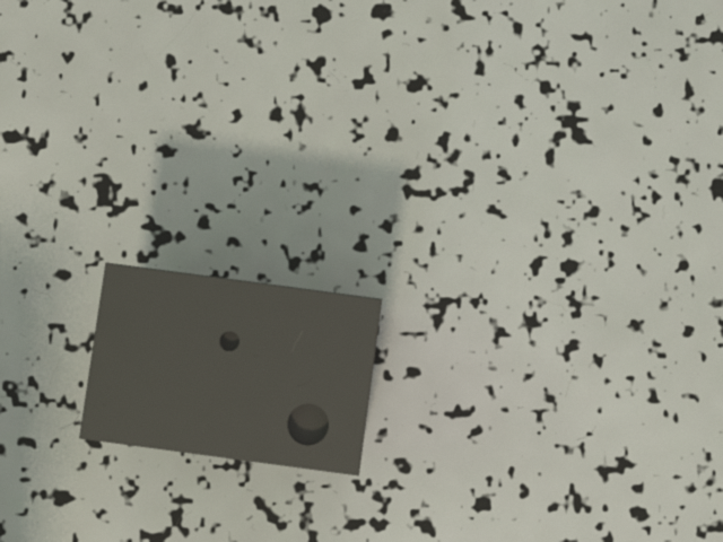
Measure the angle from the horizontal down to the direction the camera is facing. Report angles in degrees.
~86°
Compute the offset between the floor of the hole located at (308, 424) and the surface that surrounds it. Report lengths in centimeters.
~0.6 cm
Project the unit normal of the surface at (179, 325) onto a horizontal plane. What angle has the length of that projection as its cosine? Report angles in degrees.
~90°
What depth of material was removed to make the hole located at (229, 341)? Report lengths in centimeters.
~0.5 cm
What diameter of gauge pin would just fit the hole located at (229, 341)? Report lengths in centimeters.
~0.7 cm
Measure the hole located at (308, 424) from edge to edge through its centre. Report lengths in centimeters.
~1.4 cm
